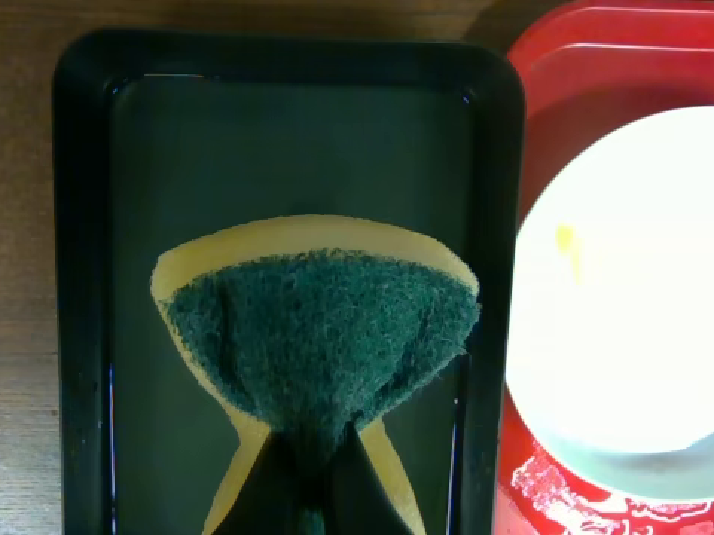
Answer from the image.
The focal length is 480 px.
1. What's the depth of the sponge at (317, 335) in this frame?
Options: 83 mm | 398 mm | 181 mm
83 mm
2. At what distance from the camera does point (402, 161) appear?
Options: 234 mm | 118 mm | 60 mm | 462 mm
234 mm
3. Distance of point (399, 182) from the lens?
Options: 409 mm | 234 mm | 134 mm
234 mm
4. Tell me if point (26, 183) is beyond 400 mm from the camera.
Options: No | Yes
No
